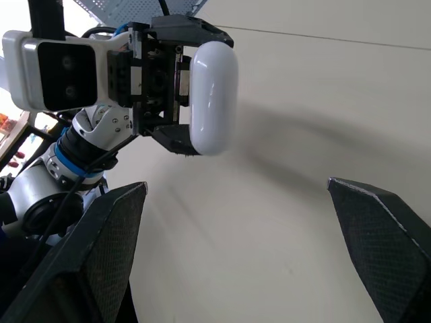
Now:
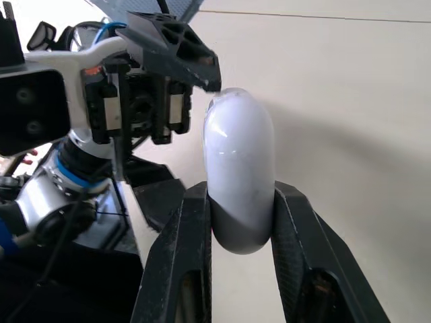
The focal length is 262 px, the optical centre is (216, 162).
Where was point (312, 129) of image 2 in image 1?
[291, 130]
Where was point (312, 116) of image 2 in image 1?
[291, 118]
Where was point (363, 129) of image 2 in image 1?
[336, 131]
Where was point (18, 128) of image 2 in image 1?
moved
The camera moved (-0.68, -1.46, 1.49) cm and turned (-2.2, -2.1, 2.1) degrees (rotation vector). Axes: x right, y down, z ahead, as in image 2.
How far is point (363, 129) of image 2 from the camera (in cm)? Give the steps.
Match in image 1: (336, 131)
Lens distortion: small
With the camera's turn undone = (336, 131) rotated by (2.2, 2.1, -2.1) degrees = (347, 115)
Disparity in x = 347 - 363 = -16 px
Pixels from centre = 347 - 216 = 131 px
Depth = (focal length * move right - pixels from centre * move ahead) / disparity = (262 * (-0.68) - 131 * 1.49) / (-16) = (-178.16 - 195.19) / (-16) = -373.35 / (-16) = 23.3 cm
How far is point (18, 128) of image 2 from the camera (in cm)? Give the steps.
Match in image 1: it moved, so can't triangulate
Estimated depth: about 13.3 cm
